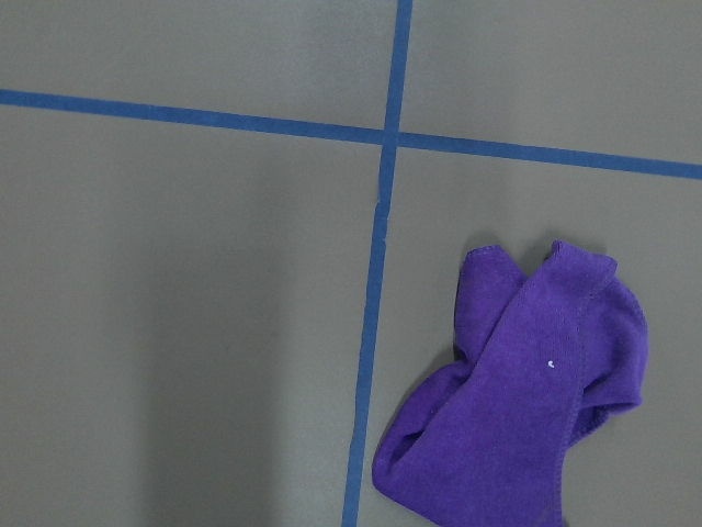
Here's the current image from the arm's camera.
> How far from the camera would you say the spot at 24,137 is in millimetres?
332
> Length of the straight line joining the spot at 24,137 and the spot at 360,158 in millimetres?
221
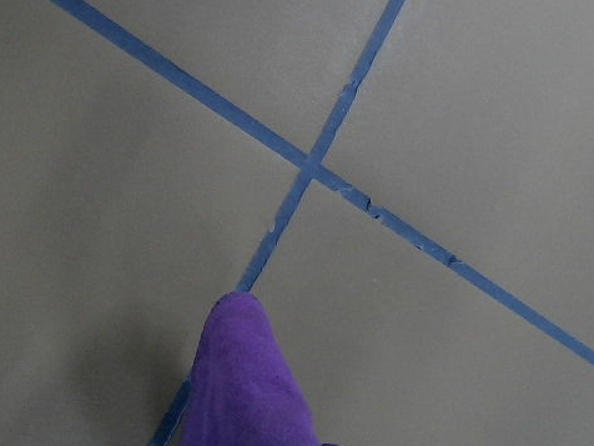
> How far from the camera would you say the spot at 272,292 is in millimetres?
356
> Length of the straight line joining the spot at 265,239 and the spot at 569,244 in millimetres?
258
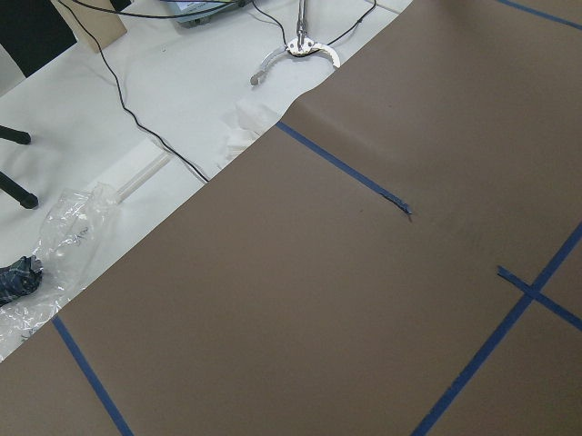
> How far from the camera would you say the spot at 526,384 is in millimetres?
405
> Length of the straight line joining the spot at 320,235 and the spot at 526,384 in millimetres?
265
